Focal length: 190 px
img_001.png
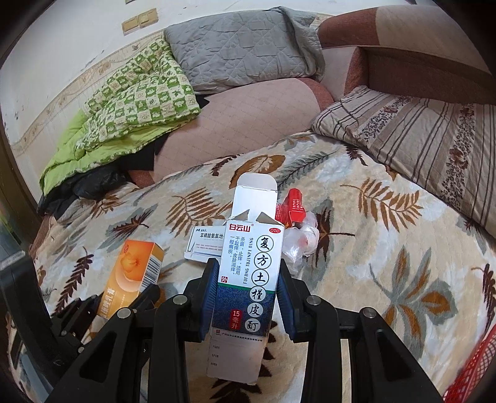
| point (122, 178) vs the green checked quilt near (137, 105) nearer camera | The green checked quilt near (137, 105) |
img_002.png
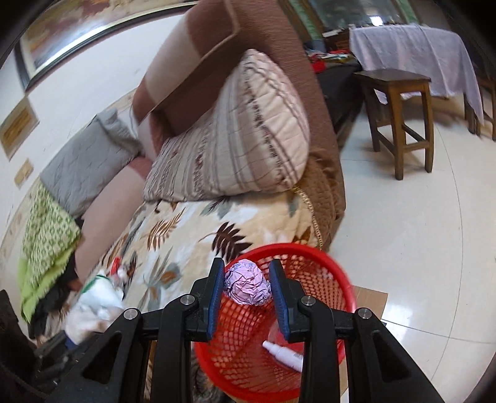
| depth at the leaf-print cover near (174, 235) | 448 mm |
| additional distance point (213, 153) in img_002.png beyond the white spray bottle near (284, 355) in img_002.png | 163 mm |
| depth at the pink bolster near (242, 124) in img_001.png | 547 mm |
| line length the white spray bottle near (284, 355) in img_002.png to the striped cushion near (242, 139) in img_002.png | 401 mm |
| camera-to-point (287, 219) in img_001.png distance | 252 mm |
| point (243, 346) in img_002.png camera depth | 267 mm |
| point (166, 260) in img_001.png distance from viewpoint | 282 mm |
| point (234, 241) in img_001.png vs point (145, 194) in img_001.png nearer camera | Point (234, 241) in img_001.png |
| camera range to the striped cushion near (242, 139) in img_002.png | 332 mm |
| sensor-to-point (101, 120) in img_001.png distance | 455 mm |
